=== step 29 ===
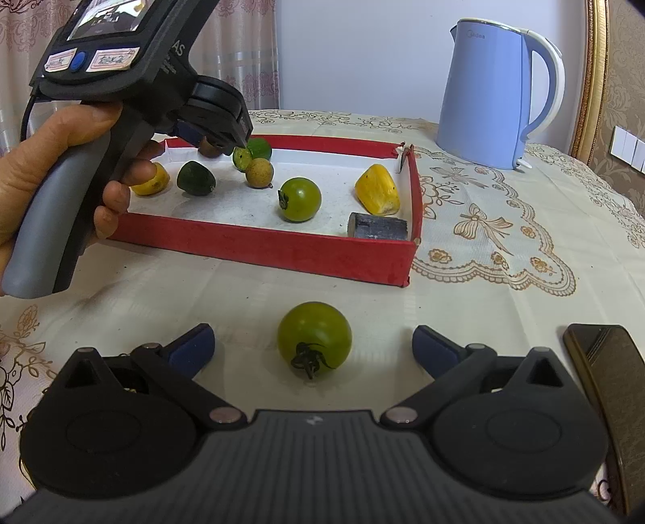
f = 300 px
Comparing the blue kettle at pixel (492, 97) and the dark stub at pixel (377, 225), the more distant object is the blue kettle.
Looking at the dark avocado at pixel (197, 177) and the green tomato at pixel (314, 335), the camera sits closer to the green tomato.
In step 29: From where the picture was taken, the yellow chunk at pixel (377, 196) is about 24.3 cm away.
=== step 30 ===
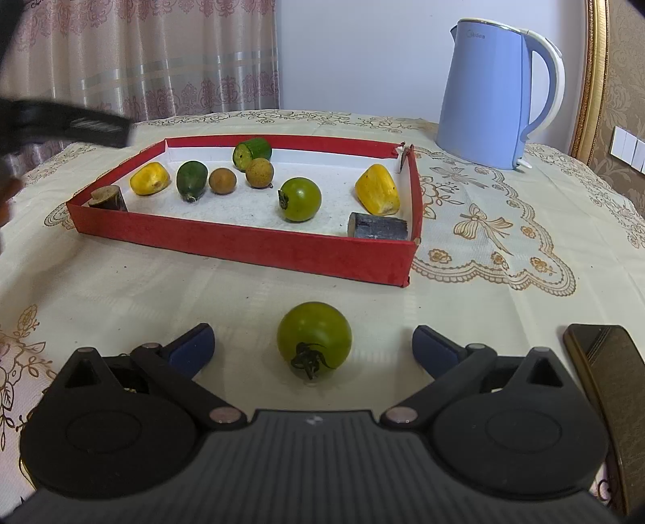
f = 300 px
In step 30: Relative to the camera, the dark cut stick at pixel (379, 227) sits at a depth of 17.7 cm.
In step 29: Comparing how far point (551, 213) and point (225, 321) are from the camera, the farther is point (551, 213).
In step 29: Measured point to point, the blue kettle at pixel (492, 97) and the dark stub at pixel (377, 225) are 34.2 cm apart.
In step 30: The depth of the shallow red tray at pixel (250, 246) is 18.9 cm.
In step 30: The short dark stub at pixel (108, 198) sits 21.7 cm from the camera.
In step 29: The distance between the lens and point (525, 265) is 20.1 cm.
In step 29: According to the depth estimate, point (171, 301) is 17.4 cm from the camera.
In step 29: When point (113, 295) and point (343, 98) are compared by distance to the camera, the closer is point (113, 295).
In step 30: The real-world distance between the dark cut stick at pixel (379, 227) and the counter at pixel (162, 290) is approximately 14.6 cm.
